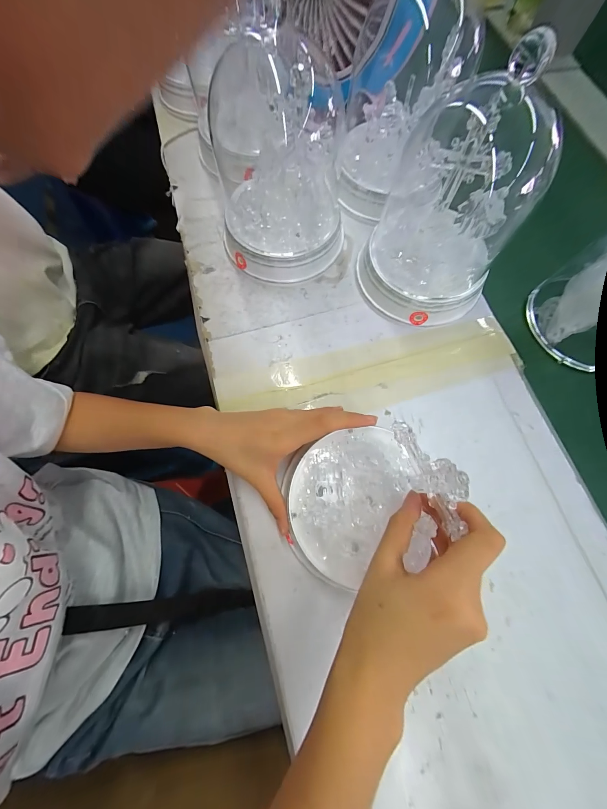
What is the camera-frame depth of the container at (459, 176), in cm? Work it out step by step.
Edges: (555, 33), (379, 312)
True span across the view: about 32.1 cm
Span in pixels = sqrt((555 - 379)^2 + (312 - 33)^2) = 330 px
Focal length: about 300 px
Depth = focal length * true span / span in pixels = 300 * 32.1 / 330 = 29.2 cm
